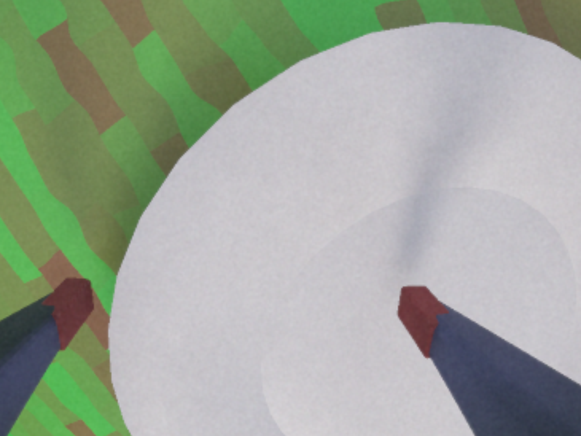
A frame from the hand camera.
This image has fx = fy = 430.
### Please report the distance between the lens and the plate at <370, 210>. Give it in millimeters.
approx. 105 mm

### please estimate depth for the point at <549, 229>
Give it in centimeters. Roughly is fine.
approx. 11 cm

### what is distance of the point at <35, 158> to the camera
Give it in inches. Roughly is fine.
approx. 4 in

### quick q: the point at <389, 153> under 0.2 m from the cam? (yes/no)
yes

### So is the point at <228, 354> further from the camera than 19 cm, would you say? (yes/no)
no

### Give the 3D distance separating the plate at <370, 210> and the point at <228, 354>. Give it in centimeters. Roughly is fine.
approx. 5 cm

